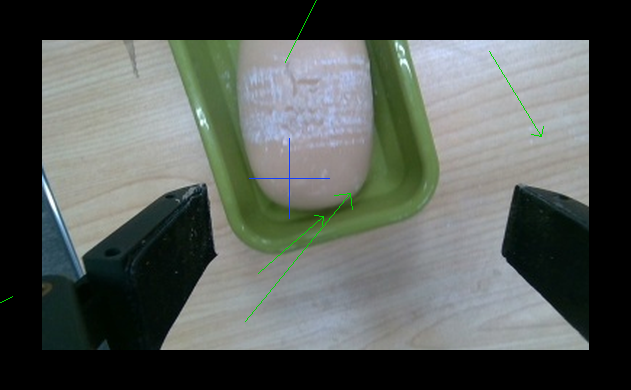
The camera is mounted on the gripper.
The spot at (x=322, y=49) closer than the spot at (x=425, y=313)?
yes
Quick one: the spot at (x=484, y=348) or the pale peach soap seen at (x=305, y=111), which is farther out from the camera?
Comparing how far the pale peach soap seen at (x=305, y=111) and the spot at (x=484, y=348) are from the camera, the farther is the spot at (x=484, y=348).
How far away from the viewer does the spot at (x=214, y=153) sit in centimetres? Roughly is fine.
The spot at (x=214, y=153) is at a depth of 13 cm.
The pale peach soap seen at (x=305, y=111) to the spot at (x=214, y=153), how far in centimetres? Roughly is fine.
As the crow flies, the pale peach soap seen at (x=305, y=111) to the spot at (x=214, y=153) is 4 cm.
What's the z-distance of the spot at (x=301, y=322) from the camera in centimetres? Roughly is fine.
From the viewpoint of this photo, the spot at (x=301, y=322) is 18 cm away.
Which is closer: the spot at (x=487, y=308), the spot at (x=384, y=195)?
Weighing the spot at (x=487, y=308) against the spot at (x=384, y=195) for camera distance, the nearer is the spot at (x=384, y=195).
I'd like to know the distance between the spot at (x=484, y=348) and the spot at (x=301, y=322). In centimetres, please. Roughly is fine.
The real-world distance between the spot at (x=484, y=348) and the spot at (x=301, y=322) is approximately 10 cm.
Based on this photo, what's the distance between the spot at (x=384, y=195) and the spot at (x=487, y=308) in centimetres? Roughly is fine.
A string stretched from the spot at (x=384, y=195) to the spot at (x=487, y=308) would measure 9 cm.
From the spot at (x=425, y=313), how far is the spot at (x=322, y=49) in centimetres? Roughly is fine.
The spot at (x=425, y=313) and the spot at (x=322, y=49) sit about 14 cm from each other.
